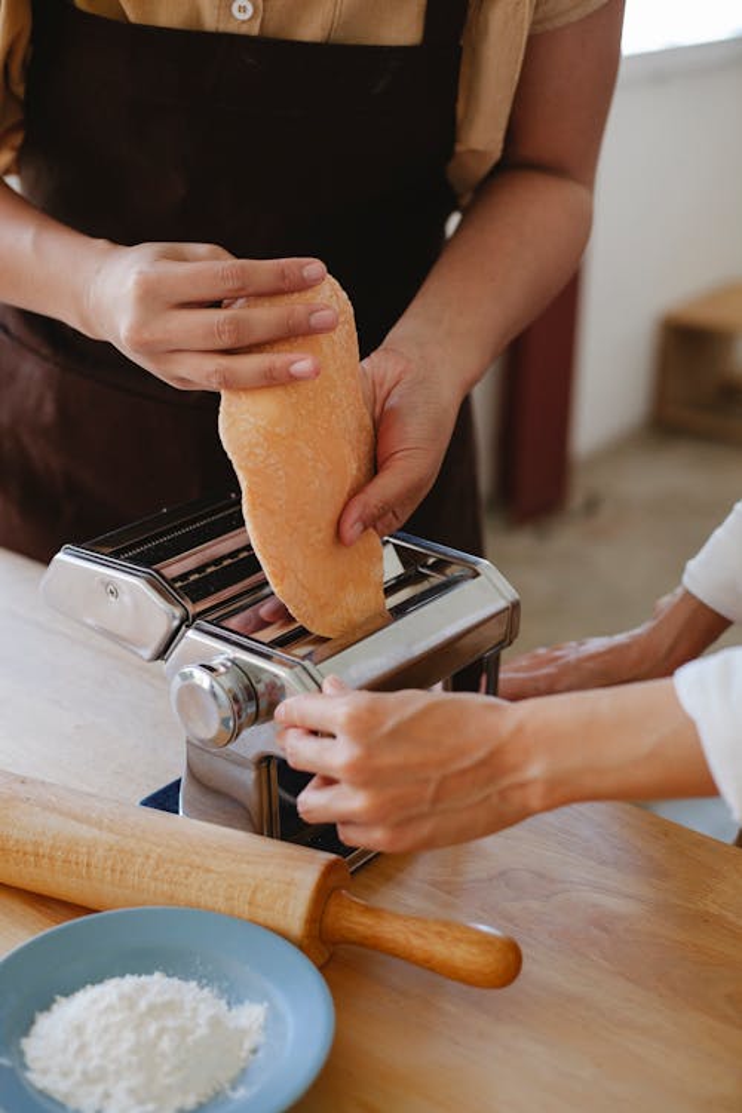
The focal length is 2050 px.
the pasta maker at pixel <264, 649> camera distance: 1063 millimetres
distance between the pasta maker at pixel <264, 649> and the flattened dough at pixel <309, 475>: 95 millimetres
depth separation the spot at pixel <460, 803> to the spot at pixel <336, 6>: 278 millimetres
